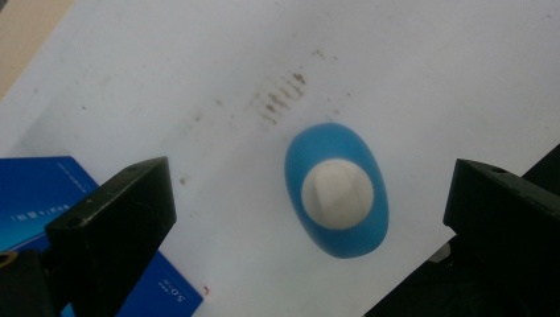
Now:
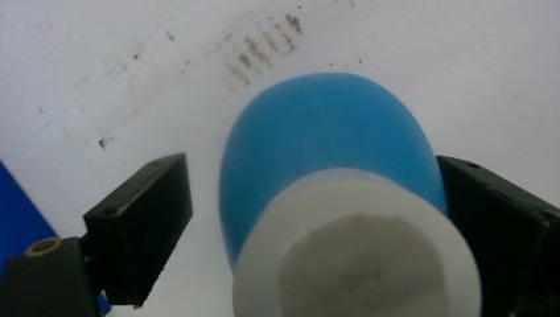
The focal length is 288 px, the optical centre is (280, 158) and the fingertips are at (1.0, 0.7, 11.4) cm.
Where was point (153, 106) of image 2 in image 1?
[214, 150]
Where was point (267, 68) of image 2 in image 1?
[286, 110]
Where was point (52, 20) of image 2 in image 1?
[141, 106]
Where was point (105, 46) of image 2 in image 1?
[176, 117]
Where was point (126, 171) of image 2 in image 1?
[200, 198]
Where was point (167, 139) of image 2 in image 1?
[226, 170]
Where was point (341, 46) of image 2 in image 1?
[333, 87]
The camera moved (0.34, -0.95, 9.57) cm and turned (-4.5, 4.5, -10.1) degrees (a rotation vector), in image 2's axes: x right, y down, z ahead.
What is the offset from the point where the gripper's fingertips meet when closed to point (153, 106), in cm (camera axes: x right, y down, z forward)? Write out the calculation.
In image 1: (214, 150)
Lens distortion: small
With the camera's turn undone = (214, 150) rotated by (4.5, -4.5, 10.1) degrees = (194, 113)
Shift in x = 194 - 153 = 41 px
Pixels from centre = 194 - 280 = -86 px
Depth = (focal length * move right - pixels from centre * move ahead) / shift = (288 * 0.34 - (-86) * 9.57) / 41 = (97.92 - (-823.02)) / 41 = 920.94 / 41 = 22.5 cm
Right of the camera = (x - centre x) * depth / focal length = (153 - 280) * 22.5 / 288 = -9.9 cm
Down from the camera = (y - centre y) * depth / focal length = (106 - 158) * 22.5 / 288 = -4.1 cm
Offset = (right, down, depth) - fingertips = (-9.9, -4.1, 22.5) - (1.0, 0.7, 11.4) = (-10.9, -4.8, 11.1) cm
Between the fingers? no
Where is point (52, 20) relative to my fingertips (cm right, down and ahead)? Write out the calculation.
In image 1: (141, 106)
Lens distortion: small
With the camera's turn undone = (141, 106) rotated by (4.5, -4.5, 10.1) degrees = (123, 52)
Shift in x = 123 - 52 = 71 px
Pixels from centre = 123 - 280 = -157 px
Depth = (focal length * move right - pixels from centre * move ahead) / shift = (288 * 0.34 - (-157) * 9.57) / 71 = (97.92 - (-1502.49)) / 71 = 1600.41 / 71 = 22.5 cm
Right of the camera ≈ -18.0 cm
Down from the camera ≈ -10.9 cm
Offset = (right, down, depth) - fingertips = (-18.0, -10.9, 22.5) - (1.0, 0.7, 11.4) = (-19.0, -11.6, 11.1) cm
Between the fingers? no
